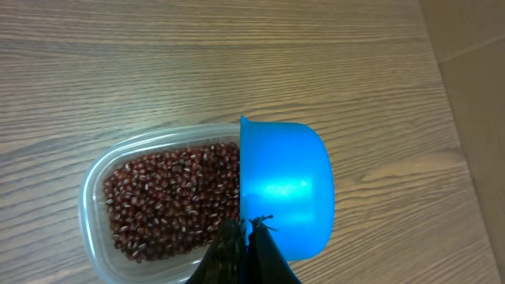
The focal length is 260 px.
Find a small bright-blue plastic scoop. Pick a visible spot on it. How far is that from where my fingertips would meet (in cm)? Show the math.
Where the fingertips would meet: pixel (249, 234), depth ~ 9.5 cm
Small bright-blue plastic scoop: pixel (286, 177), depth ~ 11.7 cm
Forward = object depth - fingertip depth = 11.7 - 9.5 = 2.2 cm
Right of the fingertips ~ 1.7 cm
Down from the fingertips ~ -1.8 cm
Total distance = sqrt(forward**2 + right**2 + down**2) = sqrt(2.2**2 + 1.7**2 + (-1.8)**2) = 3.3 cm
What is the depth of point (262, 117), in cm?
32.1
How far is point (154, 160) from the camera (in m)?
0.220
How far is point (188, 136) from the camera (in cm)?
20.9
